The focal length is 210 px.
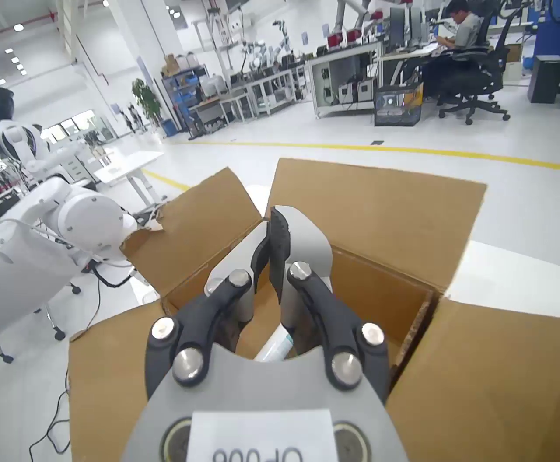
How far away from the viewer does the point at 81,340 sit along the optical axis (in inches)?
10.33

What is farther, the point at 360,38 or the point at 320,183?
the point at 360,38

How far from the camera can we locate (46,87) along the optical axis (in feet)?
15.88

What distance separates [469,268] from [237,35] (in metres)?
7.20

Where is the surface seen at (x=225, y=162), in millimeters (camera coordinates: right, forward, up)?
(-668, 3137, 936)

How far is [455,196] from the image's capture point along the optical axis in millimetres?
212

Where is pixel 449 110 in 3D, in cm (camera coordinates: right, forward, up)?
(202.5, 217.1, 130.4)

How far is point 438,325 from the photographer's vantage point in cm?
18.8

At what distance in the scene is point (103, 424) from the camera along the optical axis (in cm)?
18.4

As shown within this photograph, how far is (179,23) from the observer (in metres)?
5.20

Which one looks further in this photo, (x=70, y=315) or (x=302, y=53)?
(x=302, y=53)

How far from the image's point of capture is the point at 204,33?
532.7cm

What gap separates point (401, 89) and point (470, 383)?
9.710 ft

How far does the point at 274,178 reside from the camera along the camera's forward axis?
41.2cm

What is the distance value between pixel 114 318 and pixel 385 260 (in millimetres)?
375

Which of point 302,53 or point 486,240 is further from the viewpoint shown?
point 302,53

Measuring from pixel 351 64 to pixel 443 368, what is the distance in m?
3.99
